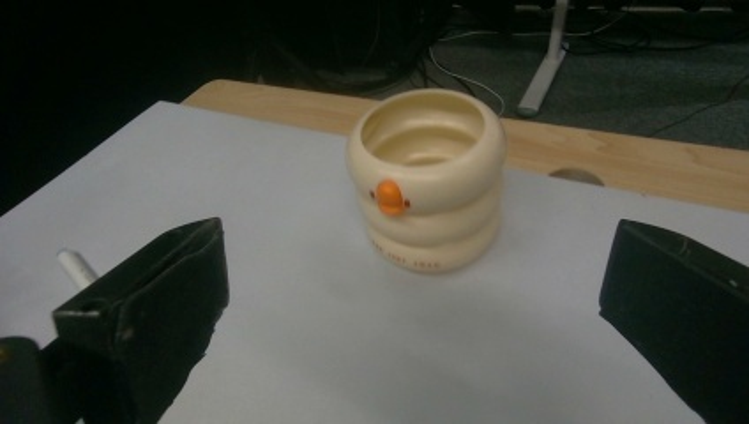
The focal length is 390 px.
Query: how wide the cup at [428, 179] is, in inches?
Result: 3.6 in
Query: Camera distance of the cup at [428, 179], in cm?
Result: 21.5 cm
